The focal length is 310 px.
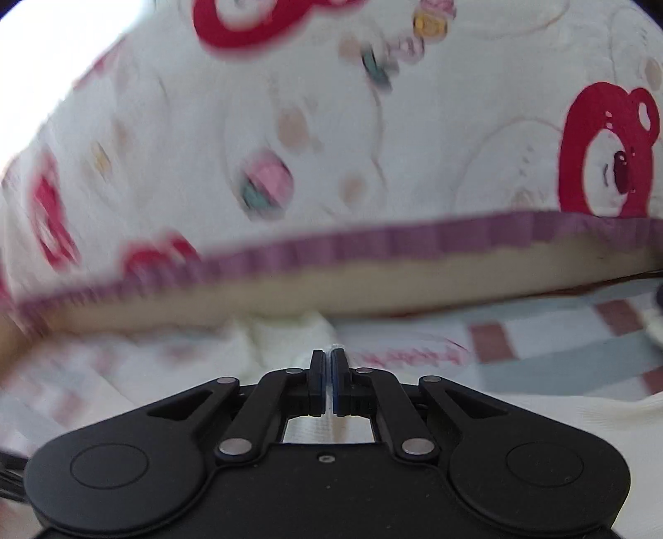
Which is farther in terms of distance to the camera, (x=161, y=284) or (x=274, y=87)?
(x=161, y=284)

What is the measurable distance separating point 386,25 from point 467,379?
1.248ft

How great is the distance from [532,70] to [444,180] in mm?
180

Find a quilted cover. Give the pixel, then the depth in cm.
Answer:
(373, 124), 29.3 cm

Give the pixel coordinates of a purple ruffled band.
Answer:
(414, 240)

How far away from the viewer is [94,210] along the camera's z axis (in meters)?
0.395

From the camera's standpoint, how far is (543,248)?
32.1cm

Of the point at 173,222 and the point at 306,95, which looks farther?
the point at 173,222

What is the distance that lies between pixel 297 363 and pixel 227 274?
160 mm

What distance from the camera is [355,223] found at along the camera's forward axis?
34.8 cm

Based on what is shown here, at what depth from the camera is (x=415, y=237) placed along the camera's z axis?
342 mm

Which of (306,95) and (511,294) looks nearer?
(306,95)

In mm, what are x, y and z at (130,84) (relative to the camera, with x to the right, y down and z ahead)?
(-289, -290, 302)

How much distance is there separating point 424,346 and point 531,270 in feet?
0.582

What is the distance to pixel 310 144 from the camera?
314 millimetres

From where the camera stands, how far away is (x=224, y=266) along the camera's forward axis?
1.328 ft

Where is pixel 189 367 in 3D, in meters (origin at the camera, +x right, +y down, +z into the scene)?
(-0.198, 0.115, 0.388)

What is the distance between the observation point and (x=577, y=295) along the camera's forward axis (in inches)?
12.59

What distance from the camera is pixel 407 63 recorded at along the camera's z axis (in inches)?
10.02
